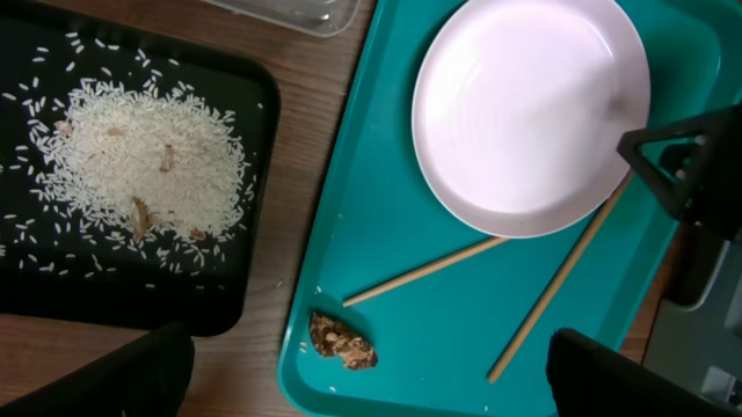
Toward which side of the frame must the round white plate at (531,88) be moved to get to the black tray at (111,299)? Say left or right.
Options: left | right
left
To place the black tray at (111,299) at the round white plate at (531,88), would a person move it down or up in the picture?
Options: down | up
up
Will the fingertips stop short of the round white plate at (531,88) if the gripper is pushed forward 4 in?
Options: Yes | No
Yes
